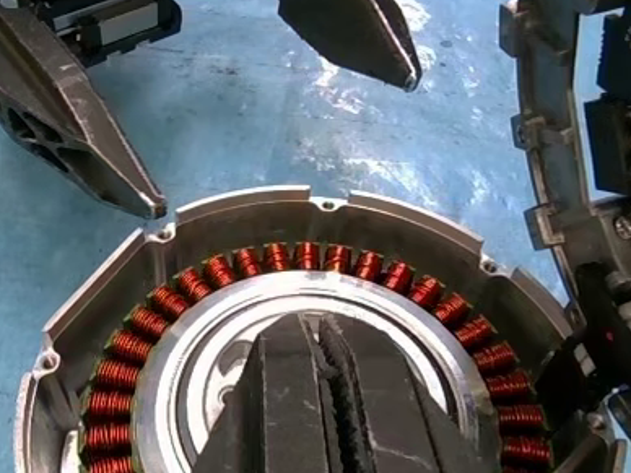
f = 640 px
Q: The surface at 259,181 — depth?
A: 7 in
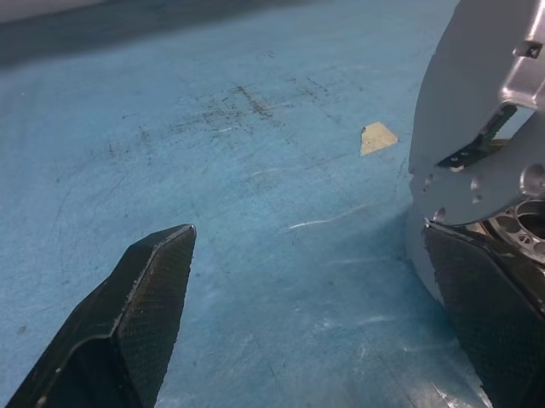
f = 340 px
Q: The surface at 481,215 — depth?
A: 4 in
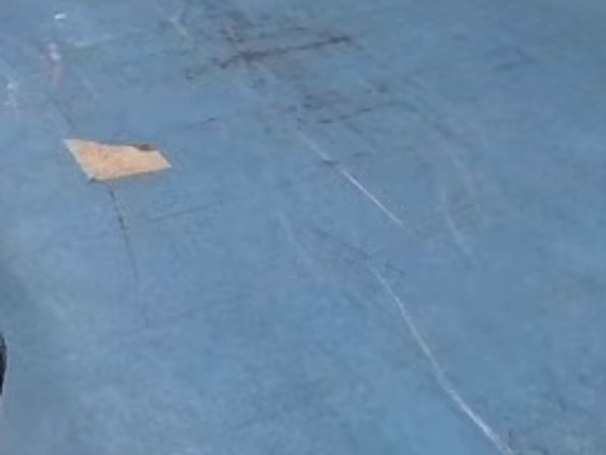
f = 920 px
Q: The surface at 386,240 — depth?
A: 9 in
